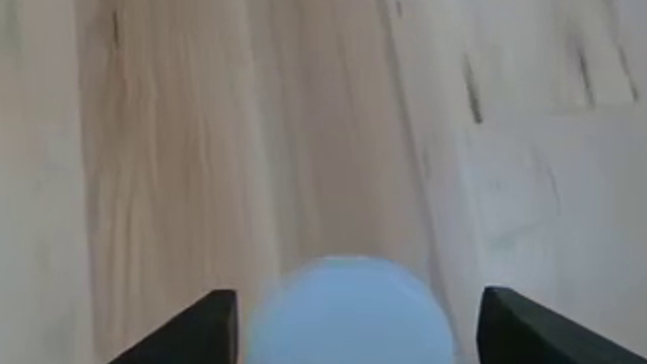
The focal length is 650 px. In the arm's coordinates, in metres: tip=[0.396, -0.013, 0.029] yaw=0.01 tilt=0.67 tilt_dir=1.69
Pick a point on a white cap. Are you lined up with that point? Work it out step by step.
White cap: pixel (352, 352)
Where the gripper would land if lowered straight down: (362, 315)
Gap right in the picture ≈ -0.001 m
Gap up in the picture ≈ -0.008 m
Picture right, in the arm's axes = (cos(yaw), sin(yaw)) = (cos(0.01), sin(0.01)) = (1.000, 0.010)
Picture up, in the arm's axes = (-sin(yaw), cos(yaw)) = (-0.010, 1.000)
Move = gap right × picture right + gap up × picture up = -0.001 × (1.000, 0.010) + (-0.008) × (-0.010, 1.000) = (-0.001, -0.008) m
Target = tip + move = (0.396, -0.013) + (-0.001, -0.008) = (0.395, -0.021) m
Distance to move = √((-0.001)² + (-0.008)²) = 0.008 m
Lined up (within 0.02 m)? 0.008 < 0.02, so yes
